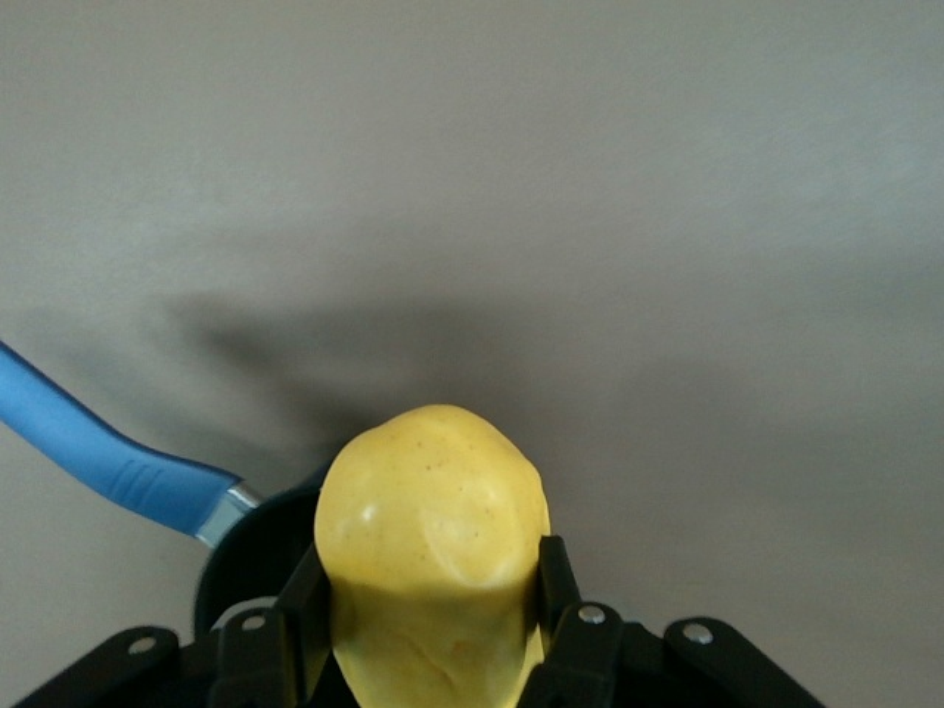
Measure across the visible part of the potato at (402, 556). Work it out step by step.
Physical size: about 5.0 cm
Opposite edges: (320, 556), (537, 556)
Size in pixels = 537 - 320 = 217 px
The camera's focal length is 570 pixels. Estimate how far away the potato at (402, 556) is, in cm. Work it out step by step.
Distance = focal length * physical size / size in pixels = 570 * 5.0 / 217 = 13.1 cm
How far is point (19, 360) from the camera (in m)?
0.263
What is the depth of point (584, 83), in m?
0.270
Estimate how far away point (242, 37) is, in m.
0.296
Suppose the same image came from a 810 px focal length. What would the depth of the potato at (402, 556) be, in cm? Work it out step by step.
Distance = focal length * physical size / size in pixels = 810 * 5.0 / 217 = 18.7 cm
